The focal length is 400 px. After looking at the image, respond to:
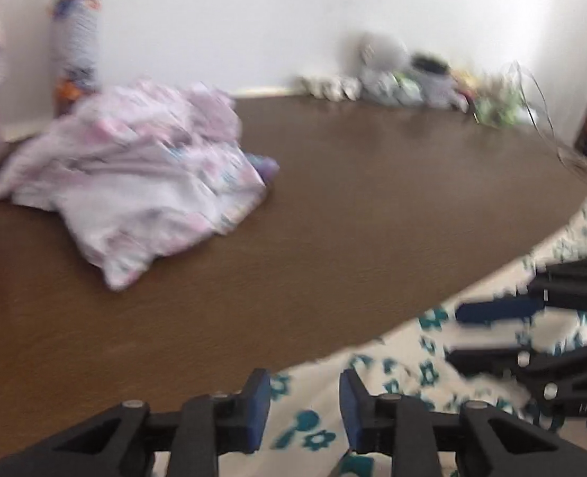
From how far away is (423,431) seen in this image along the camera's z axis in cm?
7.7

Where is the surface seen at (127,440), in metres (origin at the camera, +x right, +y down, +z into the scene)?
(-0.036, 0.042, 0.071)

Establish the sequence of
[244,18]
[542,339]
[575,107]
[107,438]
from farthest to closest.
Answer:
1. [575,107]
2. [244,18]
3. [542,339]
4. [107,438]

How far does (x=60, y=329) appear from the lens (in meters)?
0.20

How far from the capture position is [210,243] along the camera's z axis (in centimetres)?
28.9

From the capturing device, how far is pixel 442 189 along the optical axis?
1.406 feet

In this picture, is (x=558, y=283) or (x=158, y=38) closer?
(x=558, y=283)

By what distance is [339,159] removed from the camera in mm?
446

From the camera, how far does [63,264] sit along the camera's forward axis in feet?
0.82

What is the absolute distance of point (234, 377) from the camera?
20.0 centimetres

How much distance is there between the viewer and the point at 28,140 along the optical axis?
1.371ft

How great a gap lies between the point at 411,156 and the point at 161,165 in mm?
332

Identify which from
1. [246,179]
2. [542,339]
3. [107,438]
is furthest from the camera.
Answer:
[246,179]

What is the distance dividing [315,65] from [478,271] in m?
0.51

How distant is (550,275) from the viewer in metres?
0.23

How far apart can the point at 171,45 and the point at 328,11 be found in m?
0.28

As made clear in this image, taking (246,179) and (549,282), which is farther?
(246,179)

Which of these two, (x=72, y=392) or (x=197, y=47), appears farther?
(x=197, y=47)

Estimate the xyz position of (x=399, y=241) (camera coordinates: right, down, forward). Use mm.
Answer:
(91, 1, 328)

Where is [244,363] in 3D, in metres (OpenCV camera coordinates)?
(-0.028, 0.069, 0.209)

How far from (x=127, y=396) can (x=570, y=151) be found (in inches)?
40.66

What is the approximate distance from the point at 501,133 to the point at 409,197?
48.5 cm

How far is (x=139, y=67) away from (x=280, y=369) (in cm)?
48.1
